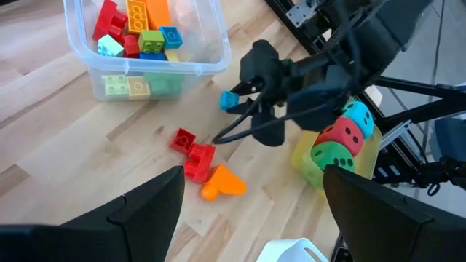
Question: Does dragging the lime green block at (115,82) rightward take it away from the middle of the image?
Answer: no

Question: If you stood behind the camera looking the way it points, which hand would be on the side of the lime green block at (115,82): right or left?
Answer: left

